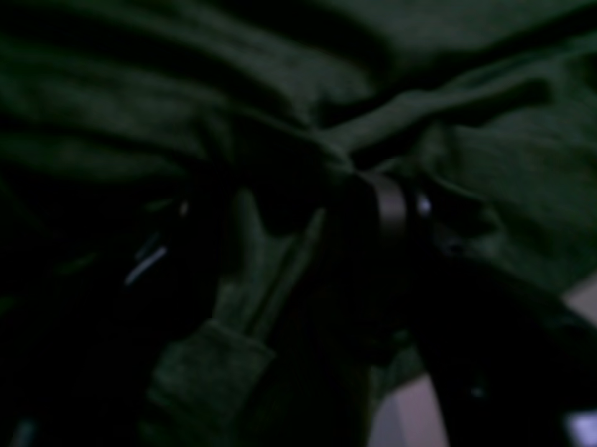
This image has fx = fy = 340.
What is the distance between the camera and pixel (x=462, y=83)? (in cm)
Roughly 13.9 cm from the viewpoint.
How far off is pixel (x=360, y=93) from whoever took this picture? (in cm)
Around 13.1 cm.
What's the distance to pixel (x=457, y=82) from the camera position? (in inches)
5.5 in from the camera.
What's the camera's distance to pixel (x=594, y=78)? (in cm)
It's roughly 14.8 cm from the lens.
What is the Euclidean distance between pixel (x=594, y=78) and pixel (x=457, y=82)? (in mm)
I get 66 mm.
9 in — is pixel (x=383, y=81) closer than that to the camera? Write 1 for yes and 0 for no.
1
